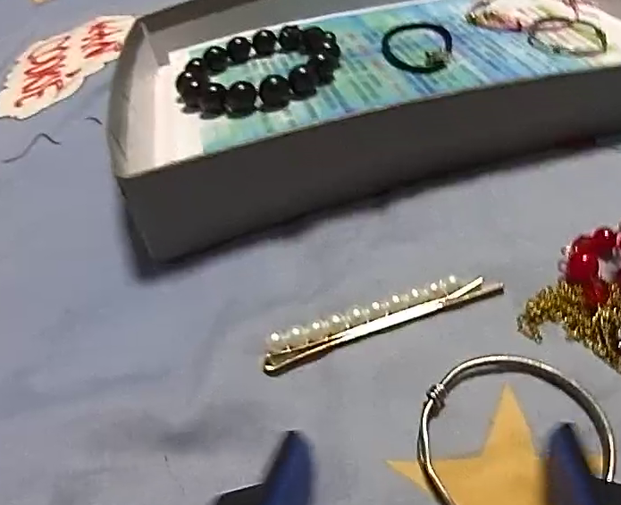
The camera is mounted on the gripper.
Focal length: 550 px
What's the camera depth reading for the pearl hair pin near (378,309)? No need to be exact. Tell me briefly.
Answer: Depth: 151 millimeters.
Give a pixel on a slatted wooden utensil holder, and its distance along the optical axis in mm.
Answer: The camera can't see the slatted wooden utensil holder from here.
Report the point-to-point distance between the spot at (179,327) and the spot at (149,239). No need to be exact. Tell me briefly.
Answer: Approximately 34 millimeters.
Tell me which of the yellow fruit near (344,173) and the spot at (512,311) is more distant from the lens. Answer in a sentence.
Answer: I don't see a yellow fruit.
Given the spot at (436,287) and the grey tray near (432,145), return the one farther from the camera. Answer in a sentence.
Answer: That's the grey tray near (432,145).
